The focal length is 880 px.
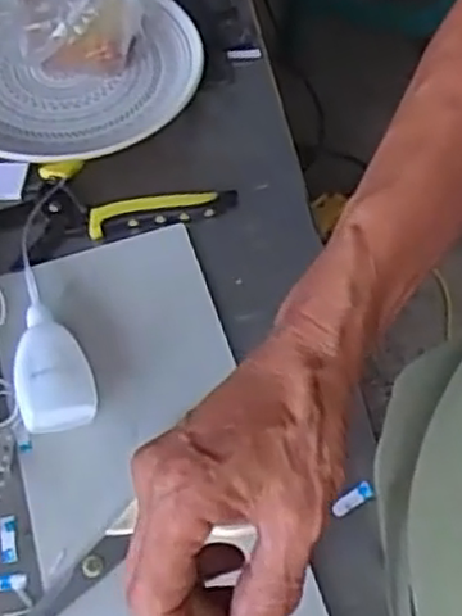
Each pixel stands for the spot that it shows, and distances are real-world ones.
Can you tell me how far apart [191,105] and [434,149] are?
0.305 metres

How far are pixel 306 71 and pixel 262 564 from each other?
1.249 metres

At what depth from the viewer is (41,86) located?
0.646 metres

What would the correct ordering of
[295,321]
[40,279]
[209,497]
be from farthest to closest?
[40,279]
[295,321]
[209,497]

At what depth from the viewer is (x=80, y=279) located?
0.576m

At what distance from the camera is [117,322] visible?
0.556m

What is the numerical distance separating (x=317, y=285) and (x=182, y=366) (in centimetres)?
19.8

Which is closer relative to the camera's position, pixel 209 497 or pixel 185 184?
pixel 209 497

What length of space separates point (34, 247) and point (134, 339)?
10.5 cm

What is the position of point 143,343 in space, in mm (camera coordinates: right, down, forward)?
(-55, 21, 554)

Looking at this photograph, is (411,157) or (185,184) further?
(185,184)

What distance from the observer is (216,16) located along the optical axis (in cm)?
69.3

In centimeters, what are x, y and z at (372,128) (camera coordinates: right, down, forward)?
(25.2, -31.8, 155.1)

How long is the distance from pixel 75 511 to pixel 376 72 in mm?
1204

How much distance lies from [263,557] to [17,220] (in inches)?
13.47

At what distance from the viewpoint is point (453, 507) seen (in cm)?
30.0

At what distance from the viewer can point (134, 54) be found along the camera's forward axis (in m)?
0.657

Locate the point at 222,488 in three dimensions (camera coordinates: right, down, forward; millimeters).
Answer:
(-3, 66, 334)

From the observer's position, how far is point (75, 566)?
488 mm

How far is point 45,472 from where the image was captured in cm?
52.2

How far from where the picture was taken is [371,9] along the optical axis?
1.500 m

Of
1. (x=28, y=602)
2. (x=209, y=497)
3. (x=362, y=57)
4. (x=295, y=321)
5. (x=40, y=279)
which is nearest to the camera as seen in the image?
(x=209, y=497)

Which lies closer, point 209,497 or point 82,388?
point 209,497
